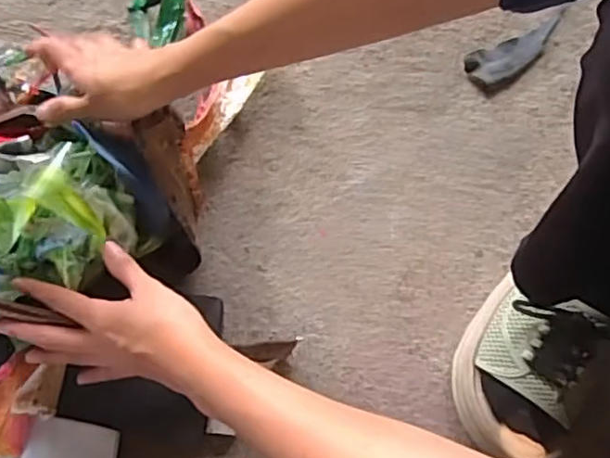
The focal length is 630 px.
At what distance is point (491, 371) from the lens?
1.693 ft

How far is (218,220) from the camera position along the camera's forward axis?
57.1 cm

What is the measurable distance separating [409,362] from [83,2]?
46.1cm

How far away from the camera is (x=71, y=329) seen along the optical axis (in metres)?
0.426

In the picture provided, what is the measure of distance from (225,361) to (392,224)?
0.851ft

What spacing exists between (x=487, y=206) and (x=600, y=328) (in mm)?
148

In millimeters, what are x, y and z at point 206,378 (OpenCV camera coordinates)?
(-58, 85, 364)

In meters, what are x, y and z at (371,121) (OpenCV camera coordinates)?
(0.062, -0.104, 0.599)

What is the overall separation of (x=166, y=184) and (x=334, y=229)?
0.170 metres

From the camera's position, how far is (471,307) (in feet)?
1.884

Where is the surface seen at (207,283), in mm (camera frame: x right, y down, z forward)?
(-88, 47, 558)

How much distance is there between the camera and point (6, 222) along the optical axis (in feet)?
1.348

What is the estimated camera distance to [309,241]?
575 mm

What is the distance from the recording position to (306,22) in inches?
14.05

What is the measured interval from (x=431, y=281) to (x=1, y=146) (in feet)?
1.240

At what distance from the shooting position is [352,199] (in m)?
0.584

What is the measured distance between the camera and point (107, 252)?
440 millimetres
